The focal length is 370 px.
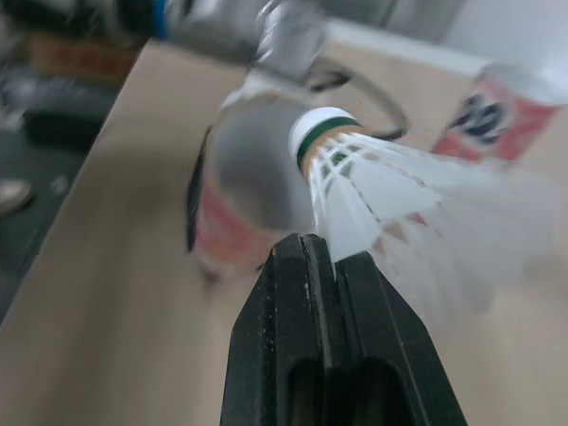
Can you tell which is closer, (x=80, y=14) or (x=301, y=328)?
(x=301, y=328)

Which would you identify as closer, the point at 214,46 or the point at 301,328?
the point at 301,328

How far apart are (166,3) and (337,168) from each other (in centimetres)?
24.5

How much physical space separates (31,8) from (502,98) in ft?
1.192

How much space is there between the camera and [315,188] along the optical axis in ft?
0.330

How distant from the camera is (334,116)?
4.60 inches

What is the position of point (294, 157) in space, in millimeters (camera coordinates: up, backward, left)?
(19, -122, -3)

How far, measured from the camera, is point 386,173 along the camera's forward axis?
0.304 ft

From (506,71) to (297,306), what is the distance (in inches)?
12.85

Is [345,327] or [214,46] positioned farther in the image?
[214,46]

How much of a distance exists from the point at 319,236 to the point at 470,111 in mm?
276

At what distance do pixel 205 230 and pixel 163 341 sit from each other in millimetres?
78

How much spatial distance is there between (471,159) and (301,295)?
300mm

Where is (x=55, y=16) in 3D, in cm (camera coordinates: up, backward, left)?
(15.0, -27.5, 17.5)

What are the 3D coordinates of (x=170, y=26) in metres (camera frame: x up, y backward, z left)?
(0.141, -0.275, 0.086)

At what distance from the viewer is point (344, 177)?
92 mm

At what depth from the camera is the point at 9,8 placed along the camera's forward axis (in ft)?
0.895

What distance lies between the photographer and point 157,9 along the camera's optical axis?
26.9 cm

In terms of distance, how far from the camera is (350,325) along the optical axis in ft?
0.205

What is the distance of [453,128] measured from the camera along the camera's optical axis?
323 millimetres

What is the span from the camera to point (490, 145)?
30.0cm
